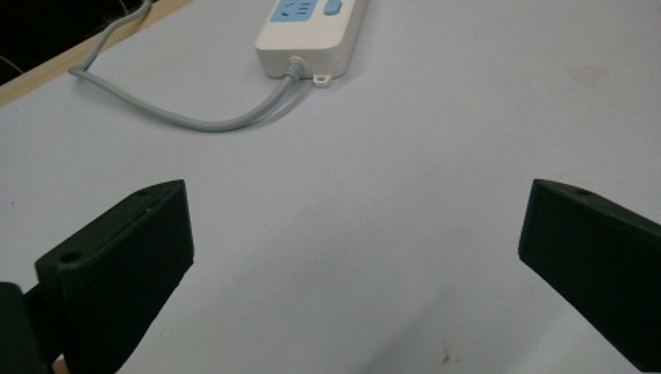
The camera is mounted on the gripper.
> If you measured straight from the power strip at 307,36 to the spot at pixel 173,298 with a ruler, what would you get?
19.9cm
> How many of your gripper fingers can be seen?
Two gripper fingers can be seen.
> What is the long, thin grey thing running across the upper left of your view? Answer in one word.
Cable
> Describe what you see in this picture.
A white power strip with blue parts and a grey cord lies on a pale surface, with two dark gripper fingers at the left and right edges.
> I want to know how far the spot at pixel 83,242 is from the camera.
6.3cm
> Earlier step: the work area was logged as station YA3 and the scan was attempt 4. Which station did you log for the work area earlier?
The work area was logged as station YA3.
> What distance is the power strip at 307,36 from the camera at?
25.1cm
